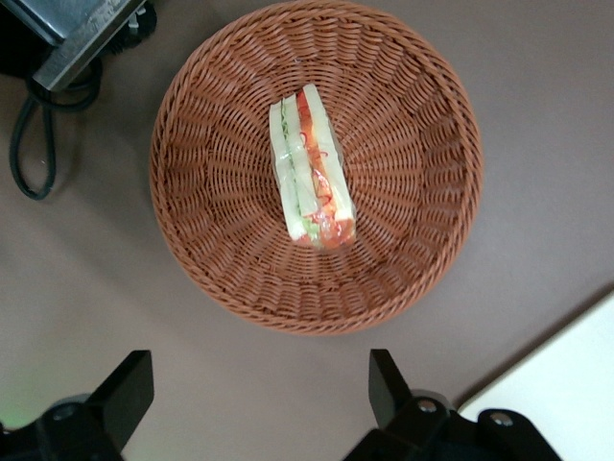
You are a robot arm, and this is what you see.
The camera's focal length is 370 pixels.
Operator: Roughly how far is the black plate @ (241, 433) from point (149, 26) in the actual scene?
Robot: not visible
